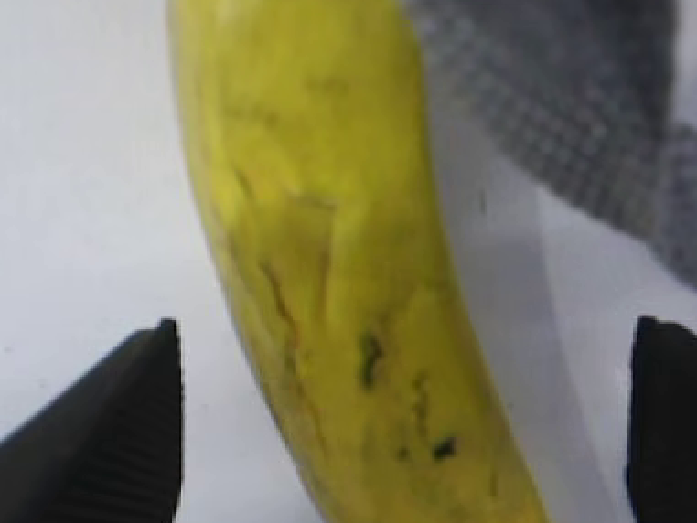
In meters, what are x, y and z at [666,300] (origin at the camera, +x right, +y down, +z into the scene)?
(0.064, 0.008, 0.177)

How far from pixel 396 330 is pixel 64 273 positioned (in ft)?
0.216

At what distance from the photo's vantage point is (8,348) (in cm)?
16.4

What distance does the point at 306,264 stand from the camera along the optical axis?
0.122m

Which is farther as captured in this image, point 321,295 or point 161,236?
point 161,236

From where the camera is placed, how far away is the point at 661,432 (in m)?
0.107

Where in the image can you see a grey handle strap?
(593, 30)

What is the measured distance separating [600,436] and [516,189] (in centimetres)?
5.6

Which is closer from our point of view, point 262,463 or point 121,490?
point 121,490

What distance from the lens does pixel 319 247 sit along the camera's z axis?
121 millimetres

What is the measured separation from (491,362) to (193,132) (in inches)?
3.28

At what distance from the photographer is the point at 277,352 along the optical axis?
0.420 feet

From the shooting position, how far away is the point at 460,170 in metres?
0.164

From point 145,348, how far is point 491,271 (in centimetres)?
7.9

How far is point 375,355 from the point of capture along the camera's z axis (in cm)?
12.7

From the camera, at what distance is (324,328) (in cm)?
12.5

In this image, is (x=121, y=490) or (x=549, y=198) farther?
(x=549, y=198)

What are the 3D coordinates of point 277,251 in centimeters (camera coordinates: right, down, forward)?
(-1.0, -0.1, 12.1)
